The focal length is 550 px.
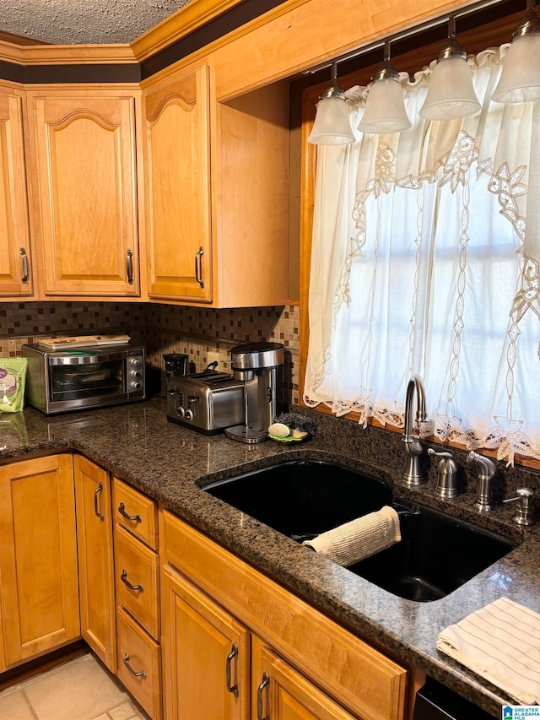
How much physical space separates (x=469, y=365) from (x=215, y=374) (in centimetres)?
104

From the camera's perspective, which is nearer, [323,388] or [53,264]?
[323,388]

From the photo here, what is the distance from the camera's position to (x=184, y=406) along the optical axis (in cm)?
208

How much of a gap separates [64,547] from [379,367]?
4.37 feet

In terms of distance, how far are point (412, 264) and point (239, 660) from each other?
3.74ft

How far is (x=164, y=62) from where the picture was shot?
6.62ft

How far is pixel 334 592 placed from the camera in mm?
1038

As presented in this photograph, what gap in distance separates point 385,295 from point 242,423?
720mm

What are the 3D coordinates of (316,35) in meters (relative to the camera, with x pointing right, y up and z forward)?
(0.12, 0.83, 1.41)

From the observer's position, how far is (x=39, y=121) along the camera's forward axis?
2164 mm

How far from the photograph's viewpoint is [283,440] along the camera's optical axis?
1901mm

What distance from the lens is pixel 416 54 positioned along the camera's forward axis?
4.98 ft

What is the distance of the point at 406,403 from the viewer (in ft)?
4.95

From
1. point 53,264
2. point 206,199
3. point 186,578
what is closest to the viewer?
point 186,578

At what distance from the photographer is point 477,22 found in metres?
1.38

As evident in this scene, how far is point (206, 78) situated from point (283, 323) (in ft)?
2.87

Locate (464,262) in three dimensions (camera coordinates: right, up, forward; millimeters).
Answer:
(513, 258, 1453)

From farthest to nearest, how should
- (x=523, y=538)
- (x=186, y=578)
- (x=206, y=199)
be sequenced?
(x=206, y=199) → (x=186, y=578) → (x=523, y=538)

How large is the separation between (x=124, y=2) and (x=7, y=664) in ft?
7.88

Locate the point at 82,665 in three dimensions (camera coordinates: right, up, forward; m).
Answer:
(-0.73, -1.19, 2.15)

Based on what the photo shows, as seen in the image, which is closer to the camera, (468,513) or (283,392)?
(468,513)

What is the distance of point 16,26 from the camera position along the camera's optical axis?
7.09 feet

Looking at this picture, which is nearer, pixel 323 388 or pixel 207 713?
pixel 207 713
